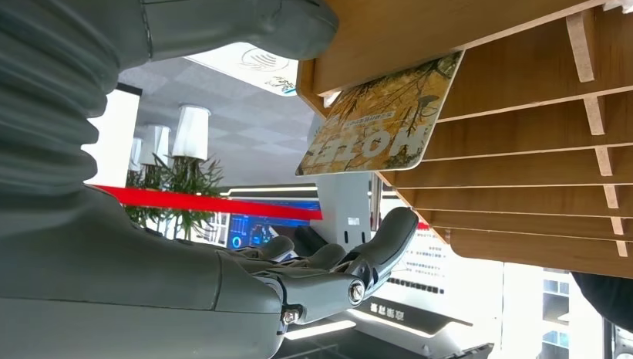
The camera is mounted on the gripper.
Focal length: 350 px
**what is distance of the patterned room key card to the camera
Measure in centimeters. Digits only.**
11.0

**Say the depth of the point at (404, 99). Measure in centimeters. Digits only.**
11.0

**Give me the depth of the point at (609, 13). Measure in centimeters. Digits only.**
9.7

